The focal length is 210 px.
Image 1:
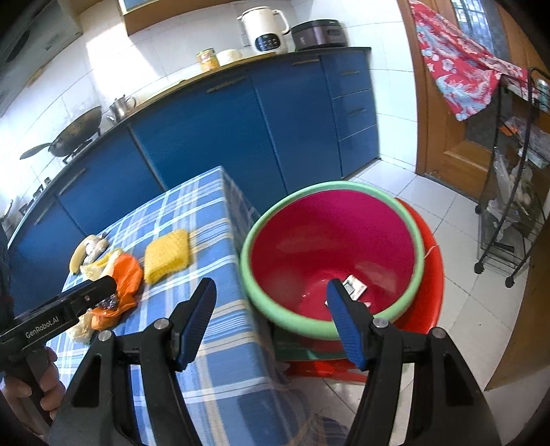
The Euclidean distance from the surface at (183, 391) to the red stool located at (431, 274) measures 323 millimetres.
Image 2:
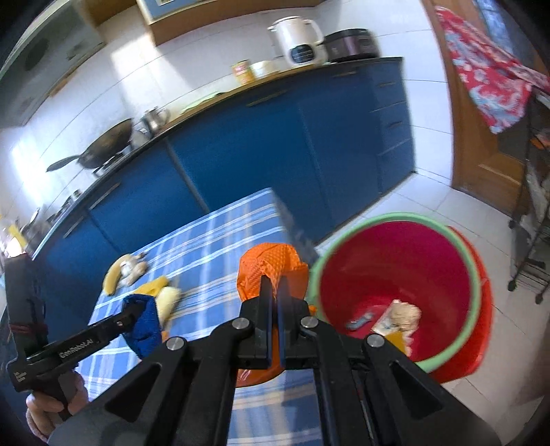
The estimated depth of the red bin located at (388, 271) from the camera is 364 millimetres.
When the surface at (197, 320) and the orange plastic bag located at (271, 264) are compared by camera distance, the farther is the surface at (197, 320).
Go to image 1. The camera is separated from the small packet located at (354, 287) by 434 millimetres.
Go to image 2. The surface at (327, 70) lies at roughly 657 millimetres from the camera.
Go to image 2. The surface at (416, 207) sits 966 millimetres from the camera.
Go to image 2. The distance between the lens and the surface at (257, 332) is 78 millimetres.
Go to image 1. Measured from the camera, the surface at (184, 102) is 576 millimetres away.
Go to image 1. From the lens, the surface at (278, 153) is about 875 millimetres away.
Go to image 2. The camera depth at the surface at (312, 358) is 64 millimetres.
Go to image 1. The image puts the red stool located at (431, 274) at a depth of 221 millimetres.
